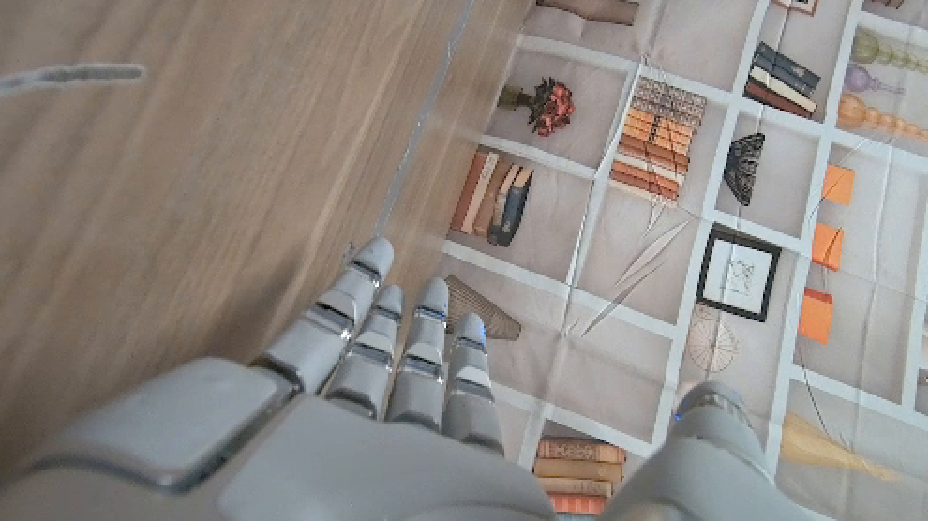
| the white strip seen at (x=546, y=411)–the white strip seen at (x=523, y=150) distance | 13.8 inches. |
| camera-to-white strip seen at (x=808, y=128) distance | 24.6 inches. |
